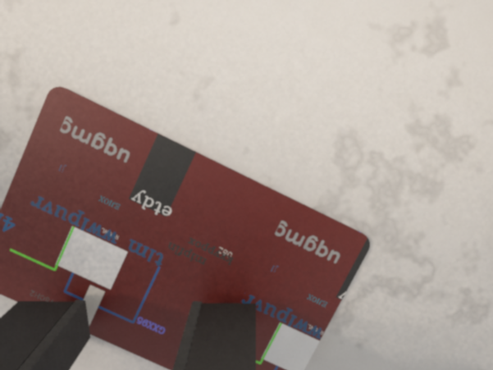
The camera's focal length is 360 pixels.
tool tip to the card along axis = 8 millimeters
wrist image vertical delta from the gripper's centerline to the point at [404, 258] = up 12 millimeters
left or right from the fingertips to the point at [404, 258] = right
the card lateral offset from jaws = right 6 millimeters
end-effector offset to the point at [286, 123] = right 35 millimeters; up 45 millimeters; forward 14 millimeters
